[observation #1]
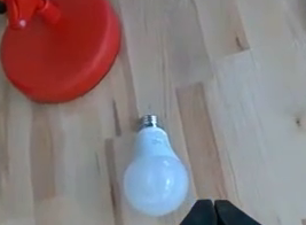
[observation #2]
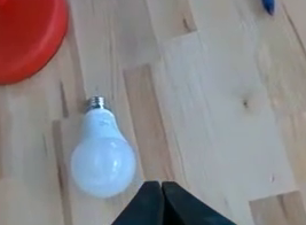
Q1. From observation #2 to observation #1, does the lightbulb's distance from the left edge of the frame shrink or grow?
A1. grow

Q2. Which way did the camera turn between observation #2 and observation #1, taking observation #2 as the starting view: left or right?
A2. left

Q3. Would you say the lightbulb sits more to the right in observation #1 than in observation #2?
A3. yes

